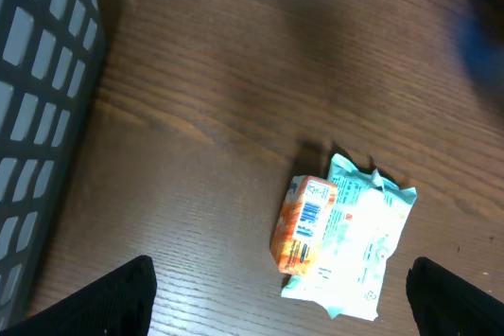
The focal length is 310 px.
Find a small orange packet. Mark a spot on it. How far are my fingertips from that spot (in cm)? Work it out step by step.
Where the fingertips would meet: pixel (276, 275), depth ≈ 9.5 cm
Small orange packet: pixel (309, 200), depth ≈ 23.1 cm
Forward = object depth - fingertip depth = 23.1 - 9.5 = 13.6 cm
Right of the fingertips ≈ 2.4 cm
Down from the fingertips ≈ -0.8 cm
Total distance = √(forward² + right² + down²) = √(13.6² + 2.4² + (-0.8)²) = 13.8 cm
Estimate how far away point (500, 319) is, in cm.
5.9
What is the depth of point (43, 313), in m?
0.060
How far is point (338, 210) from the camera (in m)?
0.258
